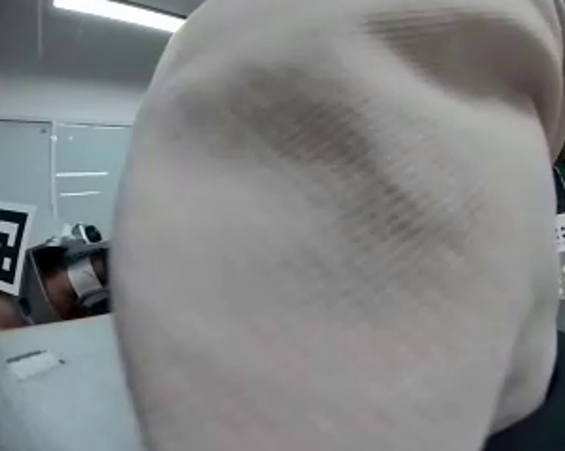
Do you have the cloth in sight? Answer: yes
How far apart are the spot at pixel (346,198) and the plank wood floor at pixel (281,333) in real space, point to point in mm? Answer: not visible
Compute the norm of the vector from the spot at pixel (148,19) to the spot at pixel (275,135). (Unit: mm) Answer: 2738 mm
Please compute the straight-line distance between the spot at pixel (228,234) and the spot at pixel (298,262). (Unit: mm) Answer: 19 mm
